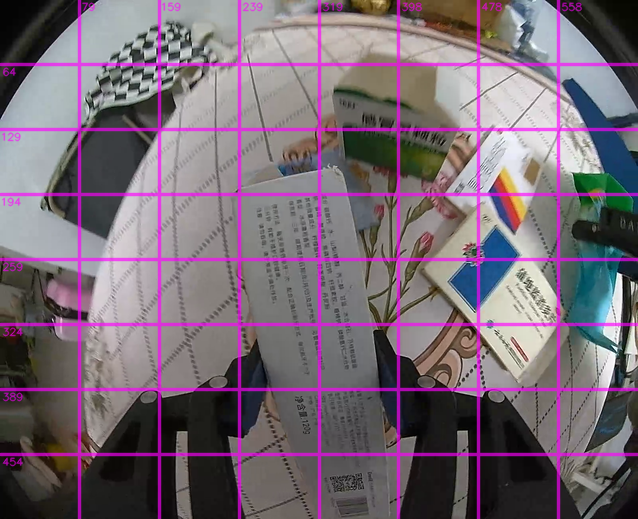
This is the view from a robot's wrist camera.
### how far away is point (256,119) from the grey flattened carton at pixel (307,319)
23.2 cm.

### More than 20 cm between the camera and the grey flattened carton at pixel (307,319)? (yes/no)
No.

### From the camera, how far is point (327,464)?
9.0 cm.

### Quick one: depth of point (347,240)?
9.0 cm.

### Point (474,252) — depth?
15.6 cm.

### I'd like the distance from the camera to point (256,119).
22.0 cm.

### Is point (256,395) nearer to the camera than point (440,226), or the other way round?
Point (256,395).

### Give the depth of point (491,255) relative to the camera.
15.4 cm.

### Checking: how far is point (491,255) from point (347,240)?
13.6 cm.

